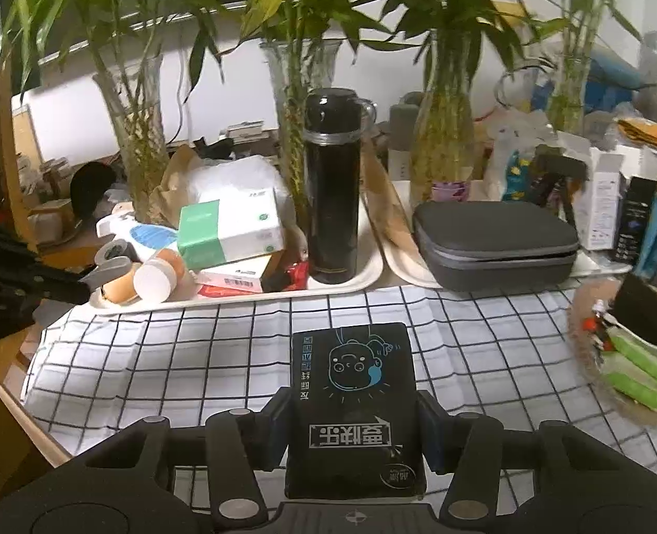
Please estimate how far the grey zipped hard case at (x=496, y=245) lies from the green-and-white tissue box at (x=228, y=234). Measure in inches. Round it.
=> 13
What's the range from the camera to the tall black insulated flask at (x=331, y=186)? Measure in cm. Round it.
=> 44
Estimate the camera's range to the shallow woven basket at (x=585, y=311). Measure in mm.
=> 424
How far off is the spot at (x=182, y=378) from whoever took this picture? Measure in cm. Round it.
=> 40
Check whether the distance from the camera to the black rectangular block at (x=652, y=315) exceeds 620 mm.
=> Nope.
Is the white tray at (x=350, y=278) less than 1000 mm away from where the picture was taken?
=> Yep.
